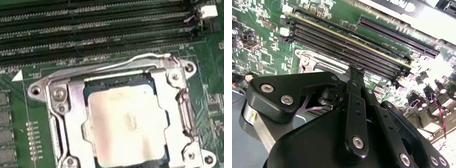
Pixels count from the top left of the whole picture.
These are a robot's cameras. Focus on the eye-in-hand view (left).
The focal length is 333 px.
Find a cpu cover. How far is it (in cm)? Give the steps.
Position in the image: (65, 124)
Edge pixels: (52, 142), (192, 115)
Apparent size = √((192 - 52)² + (142 - 115)²) = 143 px
Real size ≈ 8.3 cm
Distance from the camera = focal length × real size / apparent size = 333 × 8.3 / 143 = 19.3 cm
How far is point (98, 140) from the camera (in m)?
0.184
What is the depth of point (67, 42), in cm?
19.8
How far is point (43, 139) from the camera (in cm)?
18.8
